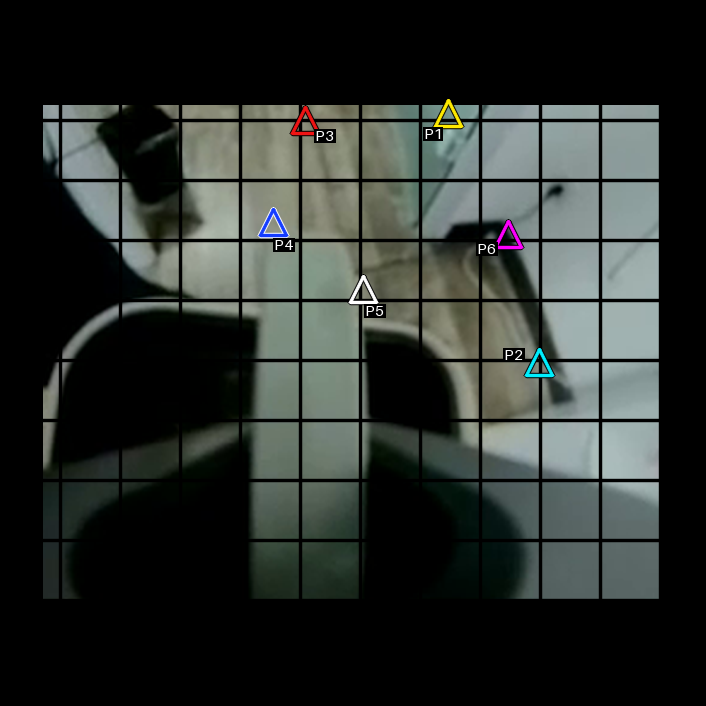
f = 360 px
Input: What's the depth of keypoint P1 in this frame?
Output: About 0.826 meters
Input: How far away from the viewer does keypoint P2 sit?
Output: About 1.096 meters
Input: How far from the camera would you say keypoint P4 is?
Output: About 1.065 meters
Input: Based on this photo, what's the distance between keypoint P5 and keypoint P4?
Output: About 0.353 meters
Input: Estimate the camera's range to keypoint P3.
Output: About 1.193 meters
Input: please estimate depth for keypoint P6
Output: About 1.115 meters
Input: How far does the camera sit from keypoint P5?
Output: About 1.067 meters
